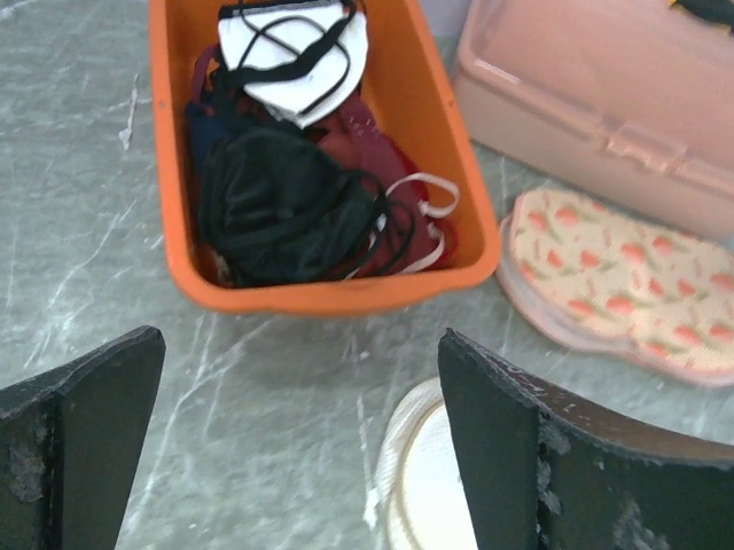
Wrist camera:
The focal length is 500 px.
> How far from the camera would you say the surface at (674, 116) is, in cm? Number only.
51.7
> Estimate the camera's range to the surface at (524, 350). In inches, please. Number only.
21.0
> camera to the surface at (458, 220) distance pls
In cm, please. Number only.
47.3
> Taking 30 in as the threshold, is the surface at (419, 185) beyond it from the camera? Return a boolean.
False
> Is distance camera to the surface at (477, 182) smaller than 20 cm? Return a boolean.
False
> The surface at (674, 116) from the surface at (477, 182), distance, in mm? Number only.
221
